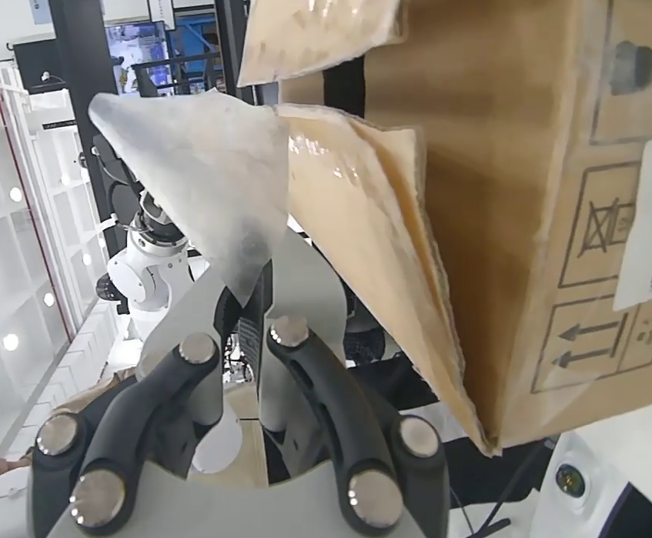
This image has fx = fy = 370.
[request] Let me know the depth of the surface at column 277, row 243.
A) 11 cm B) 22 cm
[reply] A) 11 cm
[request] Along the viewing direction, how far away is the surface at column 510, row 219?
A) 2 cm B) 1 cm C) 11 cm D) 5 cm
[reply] C) 11 cm
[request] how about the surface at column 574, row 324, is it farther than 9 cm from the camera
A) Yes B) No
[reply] A) Yes
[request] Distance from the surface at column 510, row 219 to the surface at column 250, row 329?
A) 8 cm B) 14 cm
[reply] A) 8 cm
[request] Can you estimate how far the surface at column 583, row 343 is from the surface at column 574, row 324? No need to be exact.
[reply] 1 cm.
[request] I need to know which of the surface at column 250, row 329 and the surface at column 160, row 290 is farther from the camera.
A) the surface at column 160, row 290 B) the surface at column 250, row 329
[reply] A) the surface at column 160, row 290
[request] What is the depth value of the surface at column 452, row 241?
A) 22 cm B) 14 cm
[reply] B) 14 cm
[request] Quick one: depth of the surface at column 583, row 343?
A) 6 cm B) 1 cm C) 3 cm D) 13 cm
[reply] D) 13 cm
